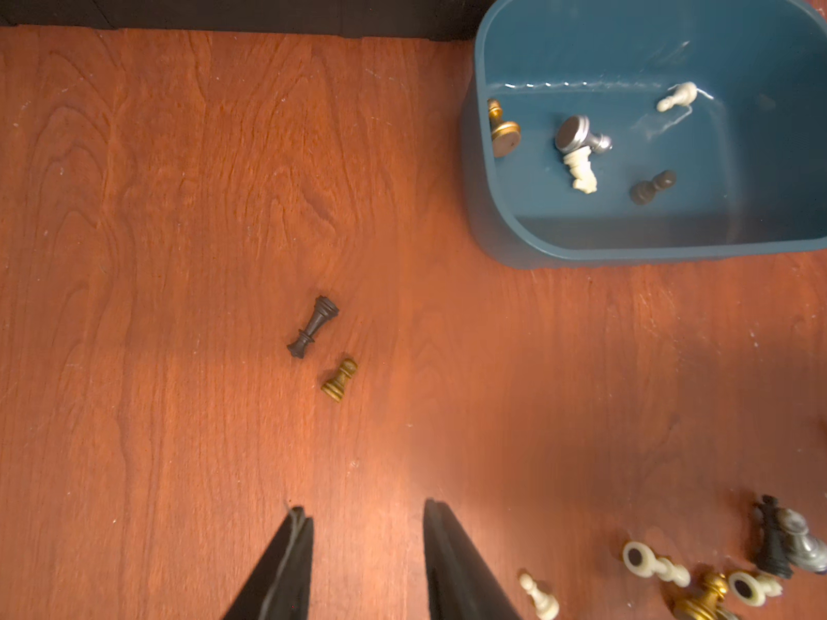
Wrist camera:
<question>Could you estimate how far the black pawn at (x=769, y=560) is from the camera? Tell me briefly.</question>
<answer>Roughly 23.8 cm from the viewpoint.</answer>
<question>How far across, left or right, is the gold pawn at (x=335, y=386) from the jaws? Answer in a sentence.</question>
<answer>My estimate is 2.5 cm to the left.</answer>
<question>what is distance of the gold pawn at (x=335, y=386) to the camera
Tell me briefly.</question>
<answer>Approximately 23.3 cm.</answer>
<question>Tell me the horizontal and vertical moves to align the end effector with the black pawn at (x=769, y=560). Answer in a sentence.</question>
<answer>You'd go 27.4 cm to the right and 16.2 cm down.</answer>
